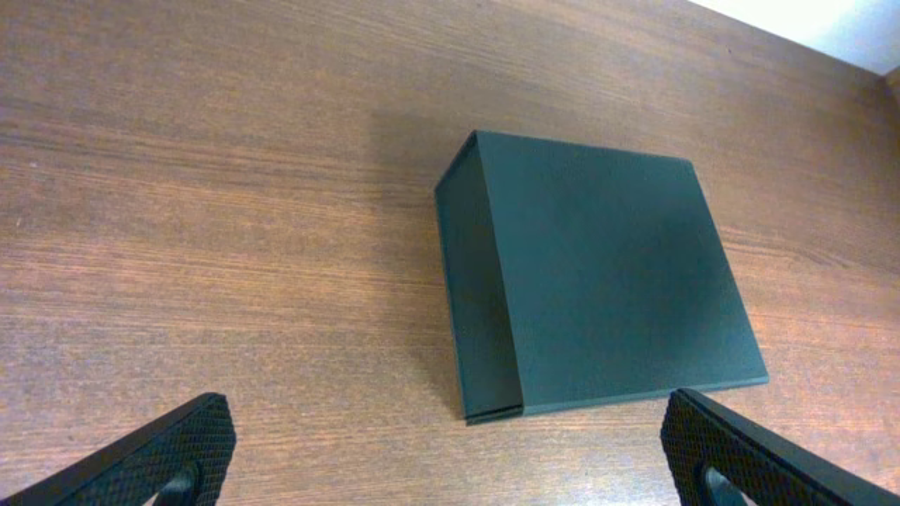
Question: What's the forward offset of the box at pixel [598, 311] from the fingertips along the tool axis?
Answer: 16.8 cm

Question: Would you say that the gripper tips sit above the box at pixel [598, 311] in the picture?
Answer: no

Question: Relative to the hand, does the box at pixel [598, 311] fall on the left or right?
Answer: right

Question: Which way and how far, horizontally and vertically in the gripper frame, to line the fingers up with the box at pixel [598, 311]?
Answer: 9.1 cm to the right / 8.4 cm down

